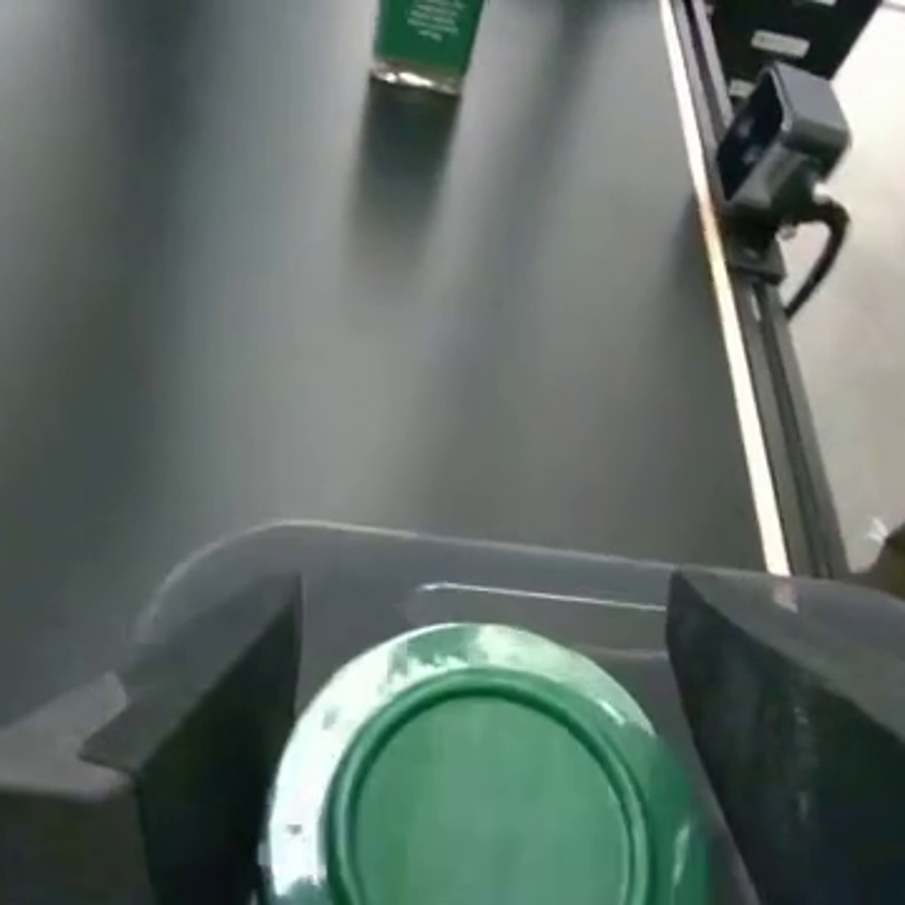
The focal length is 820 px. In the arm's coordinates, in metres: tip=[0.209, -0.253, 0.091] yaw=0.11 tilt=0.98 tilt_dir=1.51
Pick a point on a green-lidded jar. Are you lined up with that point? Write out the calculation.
Green-lidded jar: pixel (416, 46)
Spot straight below the gripper: (353, 783)
Gap right in the image ≈ 0.009 m
Gap up in the image ≈ 0.285 m
Image right, in the arm's axes = (cos(yaw), sin(yaw)) = (cos(0.11), sin(0.11)) = (0.994, 0.110)
Image up, in the arm's axes = (-sin(yaw), cos(yaw)) = (-0.110, 0.994)
Move = gap right × image right + gap up × image up = 0.009 × (0.994, 0.110) + 0.285 × (-0.110, 0.994) = (-0.022, 0.284) m
Goal = tip + move = (0.209, -0.253) + (-0.022, 0.284) = (0.187, 0.031) m
Length of the move = √((-0.022)² + 0.284²) = 0.285 m
Lined up (within 0.02 m)? 0.285 ≥ 0.02, so no
